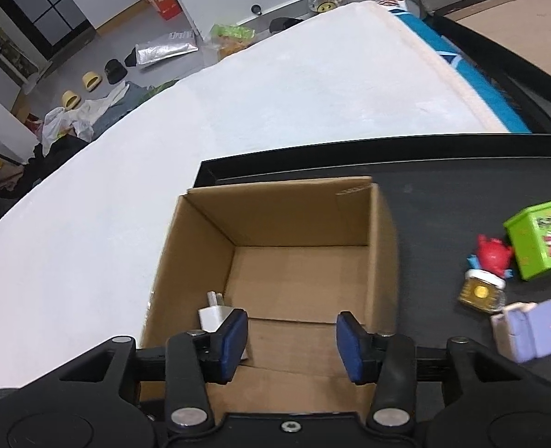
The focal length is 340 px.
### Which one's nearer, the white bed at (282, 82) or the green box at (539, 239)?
The closer one is the green box.

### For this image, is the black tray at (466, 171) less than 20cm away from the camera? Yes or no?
No

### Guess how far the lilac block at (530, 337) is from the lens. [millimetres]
Maybe 189mm.

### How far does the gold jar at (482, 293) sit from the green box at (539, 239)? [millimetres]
approx 64mm

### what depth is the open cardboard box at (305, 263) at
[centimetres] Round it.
It's about 32cm away.

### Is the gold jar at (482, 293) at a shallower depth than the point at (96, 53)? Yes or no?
Yes

